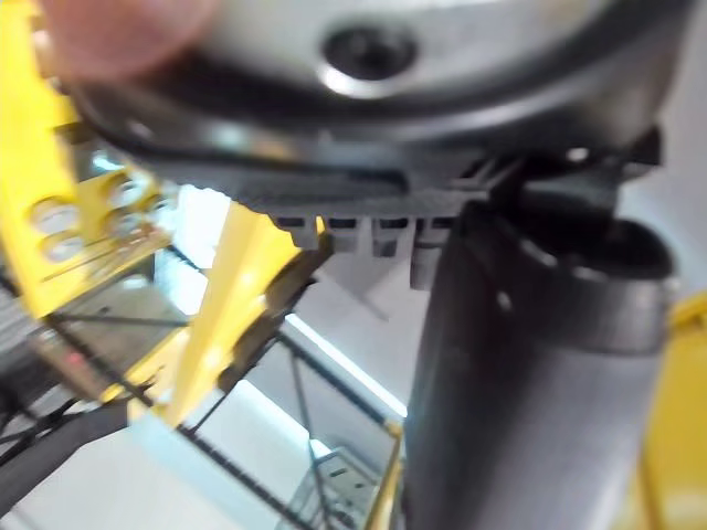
> The spot at x=526, y=186 is how far from the camera?
(A) 0.03 meters (B) 0.05 meters (C) 0.08 meters
(B)
> How far is the spot at x=202, y=171 from where the picture was taken?
(A) 0.05 meters (B) 0.08 meters
(A)
> Estimate how far from the lens the spot at x=56, y=204 is.
(A) 0.17 meters (B) 0.47 meters (C) 0.78 meters (D) 0.28 meters
(C)
> How far into the scene is the spot at x=602, y=134, counting from the camera?
(A) 0.03 meters (B) 0.05 meters (C) 0.02 meters (D) 0.08 meters
(B)
> how far apart the spot at x=602, y=134 and the spot at x=517, y=159
Round it.
0.01 meters
> how far is it the spot at x=538, y=507 to the spot at x=202, y=171
(A) 0.05 meters (B) 0.08 meters
(B)
> How far into the scene is the spot at x=507, y=141, counting from the camera?
(A) 0.05 meters (B) 0.03 meters (C) 0.08 meters
(A)
> Work out how far the spot at x=526, y=186 is from the spot at x=56, y=204.
(A) 3.54 meters (B) 6.42 meters (C) 1.95 meters (D) 1.08 meters
(D)
